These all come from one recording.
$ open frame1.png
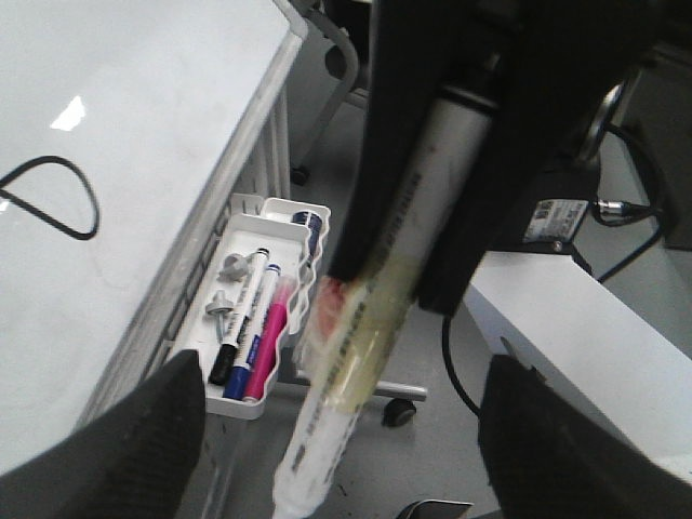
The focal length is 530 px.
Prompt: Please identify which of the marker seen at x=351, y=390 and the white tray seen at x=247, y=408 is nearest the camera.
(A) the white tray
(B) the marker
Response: (B) the marker

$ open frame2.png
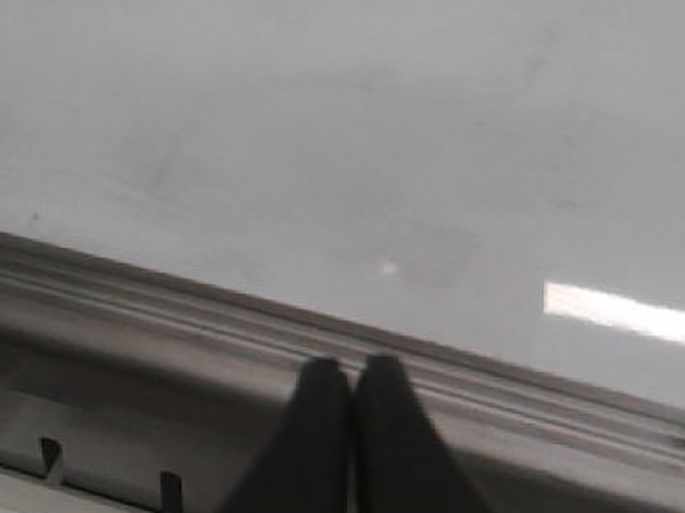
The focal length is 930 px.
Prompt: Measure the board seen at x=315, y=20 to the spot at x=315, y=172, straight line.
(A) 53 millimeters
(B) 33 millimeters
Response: (B) 33 millimeters

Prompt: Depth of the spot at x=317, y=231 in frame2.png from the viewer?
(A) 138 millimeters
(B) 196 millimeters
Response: (B) 196 millimeters

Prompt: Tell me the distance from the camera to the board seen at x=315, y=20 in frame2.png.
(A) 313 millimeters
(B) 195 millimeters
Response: (B) 195 millimeters

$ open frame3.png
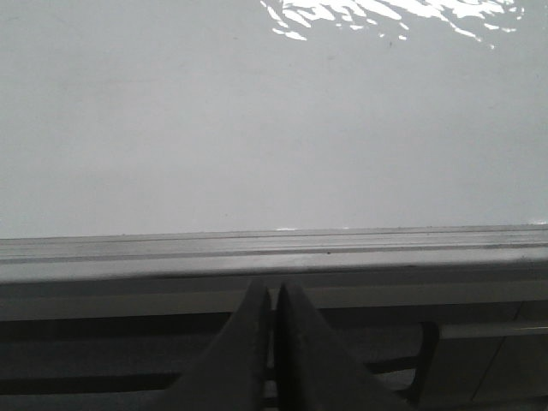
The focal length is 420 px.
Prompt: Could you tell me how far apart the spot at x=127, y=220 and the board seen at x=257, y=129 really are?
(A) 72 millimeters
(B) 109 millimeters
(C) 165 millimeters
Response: (A) 72 millimeters

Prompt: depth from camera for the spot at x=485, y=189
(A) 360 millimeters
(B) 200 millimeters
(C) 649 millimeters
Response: (B) 200 millimeters

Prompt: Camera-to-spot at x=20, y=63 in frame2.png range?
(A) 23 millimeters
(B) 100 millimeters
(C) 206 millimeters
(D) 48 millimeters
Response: (C) 206 millimeters

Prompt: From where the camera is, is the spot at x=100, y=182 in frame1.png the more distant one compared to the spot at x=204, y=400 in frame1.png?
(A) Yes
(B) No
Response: (A) Yes

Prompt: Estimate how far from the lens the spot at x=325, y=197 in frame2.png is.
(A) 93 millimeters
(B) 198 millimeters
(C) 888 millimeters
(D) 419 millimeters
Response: (B) 198 millimeters

